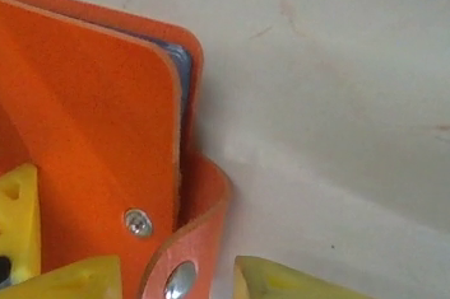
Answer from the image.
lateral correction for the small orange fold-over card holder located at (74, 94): left
